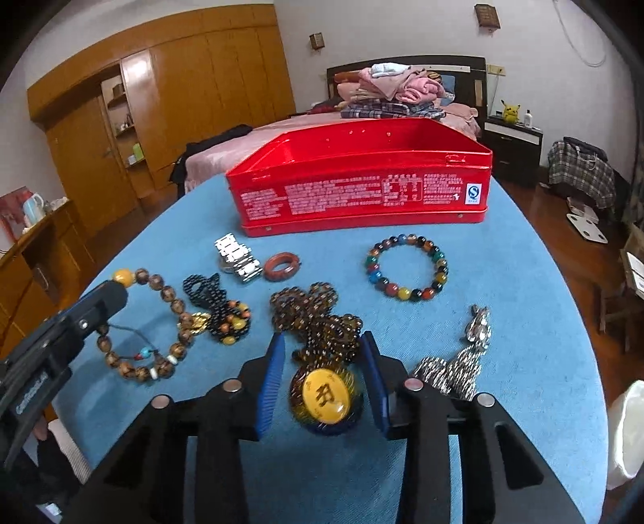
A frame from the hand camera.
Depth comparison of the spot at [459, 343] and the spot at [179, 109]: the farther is the spot at [179, 109].
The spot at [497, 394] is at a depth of 8.9 centimeters.
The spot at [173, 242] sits 27.8 centimeters from the camera.
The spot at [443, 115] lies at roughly 109.3 centimeters from the camera.
